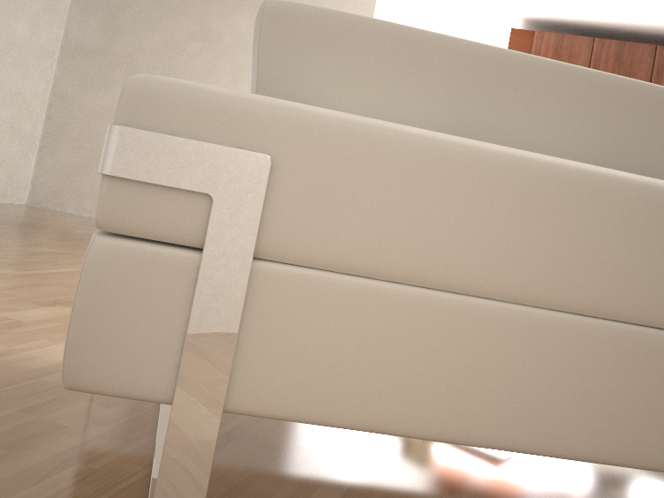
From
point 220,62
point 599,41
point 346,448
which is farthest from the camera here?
point 599,41

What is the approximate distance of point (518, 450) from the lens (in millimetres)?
1048

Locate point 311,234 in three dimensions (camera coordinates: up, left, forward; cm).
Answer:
(2, 3, 97)

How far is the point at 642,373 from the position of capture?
1.07 meters

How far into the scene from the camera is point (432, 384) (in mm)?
1017

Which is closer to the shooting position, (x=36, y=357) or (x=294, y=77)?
(x=294, y=77)

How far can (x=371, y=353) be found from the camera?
1.00 m

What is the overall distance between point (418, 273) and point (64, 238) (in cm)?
359

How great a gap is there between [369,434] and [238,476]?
0.44m

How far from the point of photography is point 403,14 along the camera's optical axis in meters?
6.43

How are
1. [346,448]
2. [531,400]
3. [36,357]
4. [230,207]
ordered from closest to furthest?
[230,207], [531,400], [346,448], [36,357]

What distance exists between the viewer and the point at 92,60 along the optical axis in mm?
5982

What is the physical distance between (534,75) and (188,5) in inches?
201

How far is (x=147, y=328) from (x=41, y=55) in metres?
5.55

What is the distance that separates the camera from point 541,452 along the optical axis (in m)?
1.05

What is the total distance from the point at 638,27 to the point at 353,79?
24.7ft

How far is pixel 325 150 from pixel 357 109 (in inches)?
7.0

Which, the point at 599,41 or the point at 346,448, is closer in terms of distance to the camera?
the point at 346,448

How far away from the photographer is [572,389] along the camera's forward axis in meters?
1.05

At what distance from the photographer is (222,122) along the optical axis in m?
0.94

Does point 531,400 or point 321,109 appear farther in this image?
point 531,400

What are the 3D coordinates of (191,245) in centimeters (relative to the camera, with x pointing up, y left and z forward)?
(1, 17, 95)

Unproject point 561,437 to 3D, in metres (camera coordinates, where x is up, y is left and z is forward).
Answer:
(-0.24, -0.30, 1.06)
